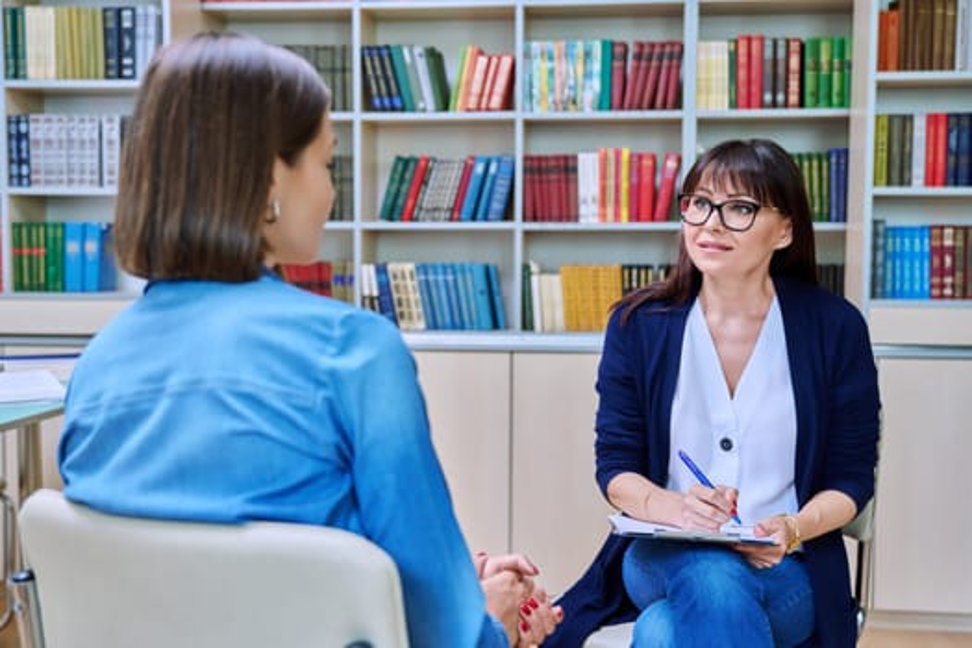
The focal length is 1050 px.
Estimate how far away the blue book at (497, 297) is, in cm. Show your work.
Opposite edges: (491, 264), (501, 330)
Real span ≈ 23.2 cm
Apparent span = √((501 - 491)² + (330 - 264)²) = 67 px
Depth = focal length × real span / apparent span = 1050 × 23.2 / 67 = 363.6 cm
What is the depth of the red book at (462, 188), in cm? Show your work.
Opposite edges: (470, 155), (453, 221)
Real span ≈ 23.6 cm
Apparent span = √((470 - 453)² + (221 - 155)²) = 68 px
Depth = focal length × real span / apparent span = 1050 × 23.6 / 68 = 364.4 cm
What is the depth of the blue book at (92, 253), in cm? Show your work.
Opposite edges: (93, 222), (91, 292)
Real span ≈ 24.2 cm
Apparent span = √((93 - 91)² + (292 - 222)²) = 70 px
Depth = focal length × real span / apparent span = 1050 × 24.2 / 70 = 363.0 cm
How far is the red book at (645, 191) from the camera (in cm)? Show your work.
Opposite edges: (648, 152), (645, 222)
Real span ≈ 23.4 cm
Apparent span = √((648 - 645)² + (222 - 152)²) = 70 px
Depth = focal length × real span / apparent span = 1050 × 23.4 / 70 = 351.0 cm
